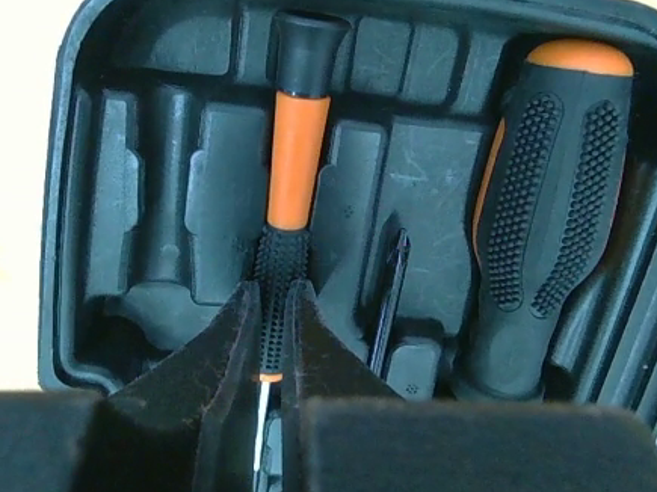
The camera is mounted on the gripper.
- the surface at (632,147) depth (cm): 12.3
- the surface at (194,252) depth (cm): 12.6
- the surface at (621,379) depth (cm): 13.2
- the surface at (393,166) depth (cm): 12.3
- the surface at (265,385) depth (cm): 13.2
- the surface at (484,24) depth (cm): 11.3
